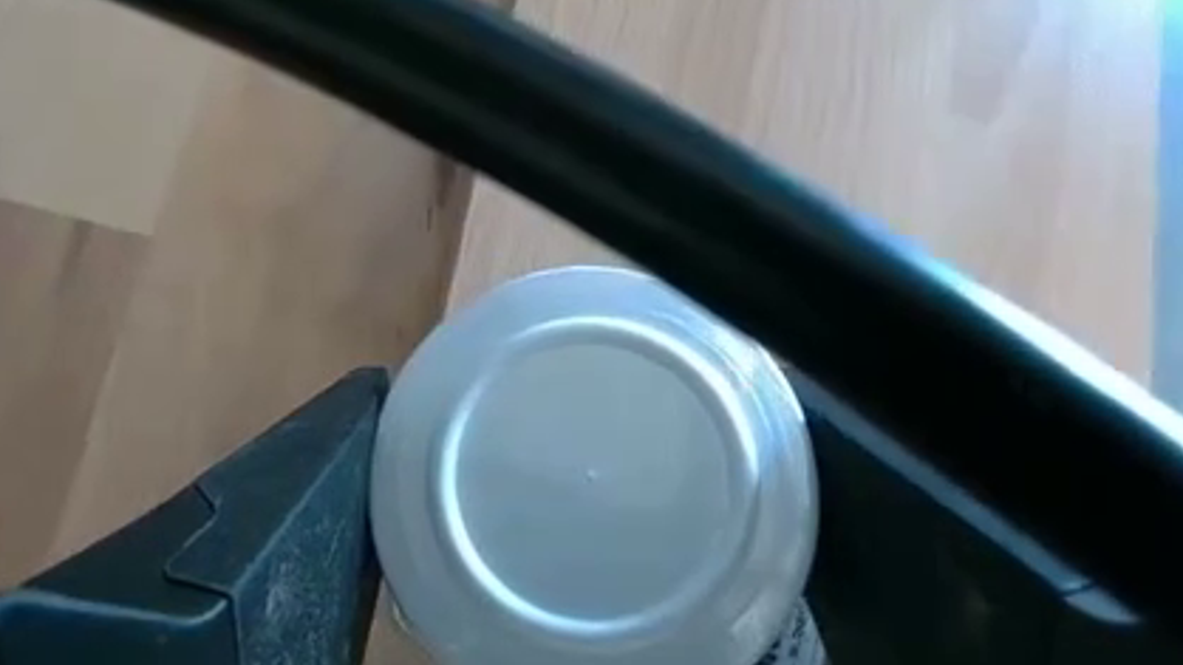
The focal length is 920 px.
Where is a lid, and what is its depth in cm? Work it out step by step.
Position in the image: (590, 516)
Edge pixels: (374, 498), (816, 498)
Size in the image = 816 - 374 = 442 px
True size ~ 4.3 cm
Distance from the camera = focal length * true size / size in the image = 920 * 4.3 / 442 = 9.0 cm
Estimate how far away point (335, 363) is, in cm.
24.4
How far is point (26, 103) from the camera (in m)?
0.24
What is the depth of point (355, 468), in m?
0.08
